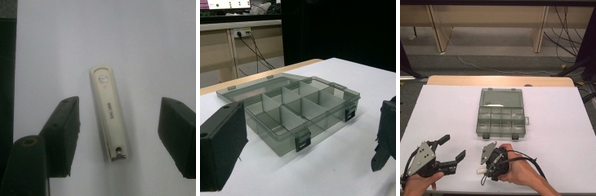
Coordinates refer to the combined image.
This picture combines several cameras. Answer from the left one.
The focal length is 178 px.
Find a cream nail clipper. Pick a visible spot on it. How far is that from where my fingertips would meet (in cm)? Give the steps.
Where the fingertips would meet: at (117, 108), depth ≈ 11.2 cm
Cream nail clipper: at (108, 112), depth ≈ 12.9 cm
Ahead = object depth − fingertip depth = 12.9 − 11.2 = 1.7 cm
Right of the fingertips ≈ -0.5 cm
Down from the fingertips ≈ 0.4 cm
Distance = √(ahead² + right² + down²) = √(1.7² + (-0.5)² + 0.4²) = 1.8 cm
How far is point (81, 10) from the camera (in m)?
0.152
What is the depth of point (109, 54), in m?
0.146
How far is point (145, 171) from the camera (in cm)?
13.0
